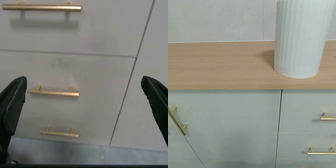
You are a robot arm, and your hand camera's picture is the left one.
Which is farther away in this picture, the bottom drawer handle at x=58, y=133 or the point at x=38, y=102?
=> That would be the bottom drawer handle at x=58, y=133.
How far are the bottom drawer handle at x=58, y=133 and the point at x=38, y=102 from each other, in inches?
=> Around 6.8 in, point to point.
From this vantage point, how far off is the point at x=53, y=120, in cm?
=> The camera is 56.9 cm from the point at x=53, y=120.
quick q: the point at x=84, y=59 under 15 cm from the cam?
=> no
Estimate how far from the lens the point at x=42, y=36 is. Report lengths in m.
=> It's 0.330 m away.
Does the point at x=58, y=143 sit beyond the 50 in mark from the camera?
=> no
